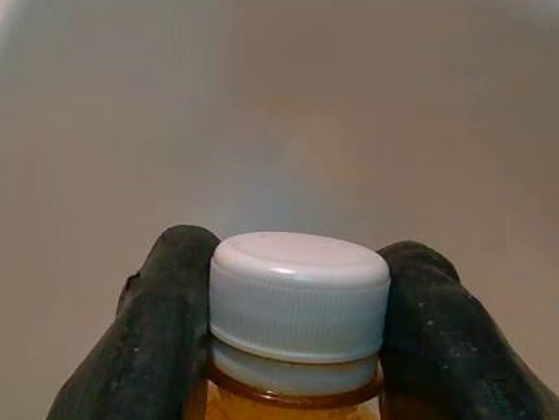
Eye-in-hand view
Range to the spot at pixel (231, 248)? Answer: ~8.0 centimeters
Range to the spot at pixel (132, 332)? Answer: ~6.4 centimeters
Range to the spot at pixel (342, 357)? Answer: ~7.5 centimeters
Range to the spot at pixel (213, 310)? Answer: ~7.6 centimeters
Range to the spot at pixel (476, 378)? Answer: ~6.1 centimeters
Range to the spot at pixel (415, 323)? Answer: ~7.3 centimeters
